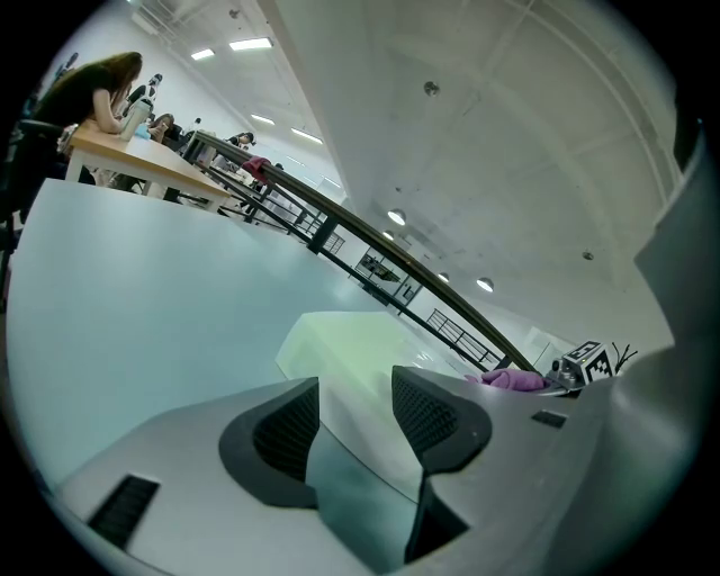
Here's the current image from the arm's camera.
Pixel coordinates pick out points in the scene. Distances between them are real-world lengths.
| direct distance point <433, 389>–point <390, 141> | 438 centimeters |
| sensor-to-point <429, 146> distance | 262 centimeters |
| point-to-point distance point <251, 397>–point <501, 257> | 560 centimeters |
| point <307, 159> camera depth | 479 centimeters |
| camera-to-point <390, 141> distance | 296 centimeters |
